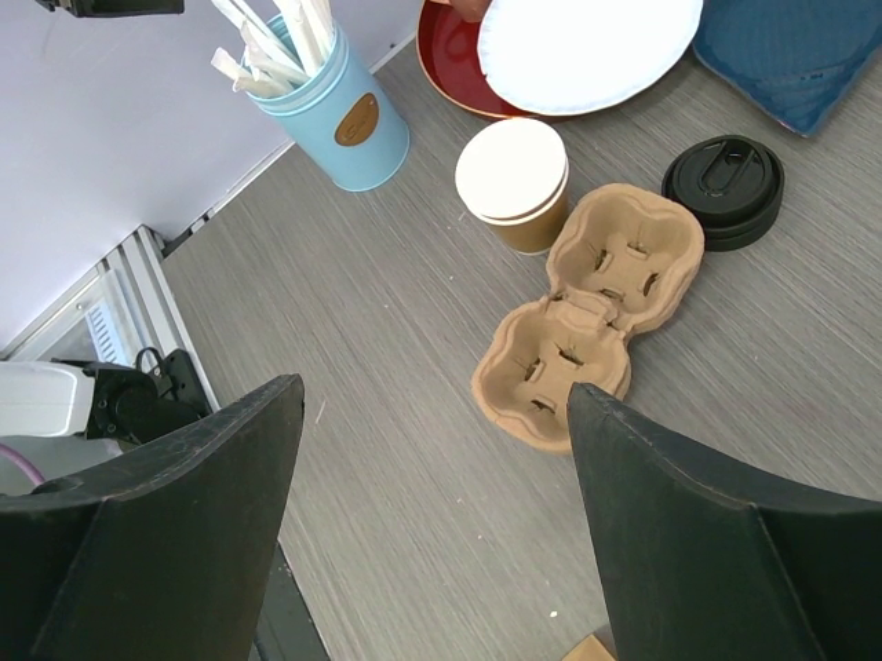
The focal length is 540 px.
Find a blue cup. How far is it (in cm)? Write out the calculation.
Pixel: (338, 116)
Edges: (303, 150), (379, 88)
Size in the image = √((379 − 303)² + (150 − 88)²) = 98 px
Real size ≈ 9.7 cm
Depth = focal length × real size ÷ size in the image = 540 × 9.7 ÷ 98 = 53.4 cm
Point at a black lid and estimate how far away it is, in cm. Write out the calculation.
Pixel: (726, 179)
Edges: (696, 146), (765, 232)
Size in the image = √((765 − 696)² + (232 − 146)²) = 110 px
Real size ≈ 8.8 cm
Depth = focal length × real size ÷ size in the image = 540 × 8.8 ÷ 110 = 43.2 cm
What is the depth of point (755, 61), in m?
0.47
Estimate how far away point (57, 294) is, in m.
0.74
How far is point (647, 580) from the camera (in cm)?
9.4
